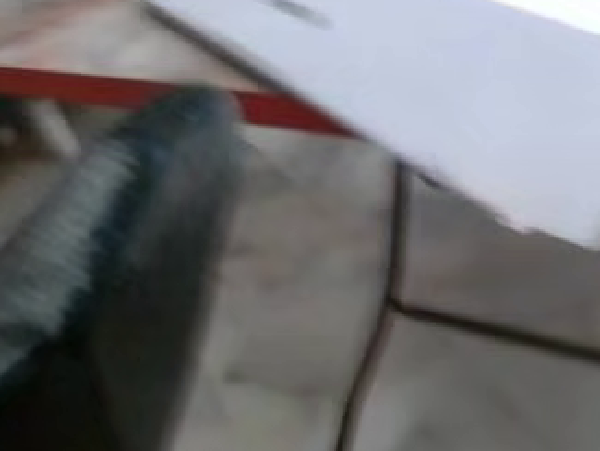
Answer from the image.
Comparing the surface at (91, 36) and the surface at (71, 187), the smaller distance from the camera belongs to the surface at (71, 187).
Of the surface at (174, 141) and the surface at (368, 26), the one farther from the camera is the surface at (368, 26).
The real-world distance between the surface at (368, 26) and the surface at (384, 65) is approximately 23 mm.
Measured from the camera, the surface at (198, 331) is 88 mm away.
